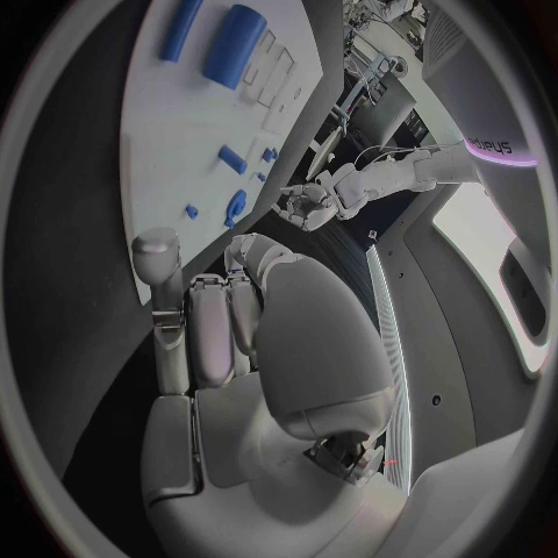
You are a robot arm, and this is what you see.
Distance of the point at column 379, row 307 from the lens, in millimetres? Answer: I'd estimate 2003 millimetres.
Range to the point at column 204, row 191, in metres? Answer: It's roughly 0.199 metres from the lens.
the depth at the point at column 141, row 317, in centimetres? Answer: Somewhere near 22.6 centimetres.
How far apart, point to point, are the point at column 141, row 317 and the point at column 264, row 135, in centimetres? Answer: roughly 36.1 centimetres
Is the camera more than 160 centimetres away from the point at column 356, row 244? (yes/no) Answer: yes
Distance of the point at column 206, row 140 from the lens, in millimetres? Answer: 143 millimetres, roughly.
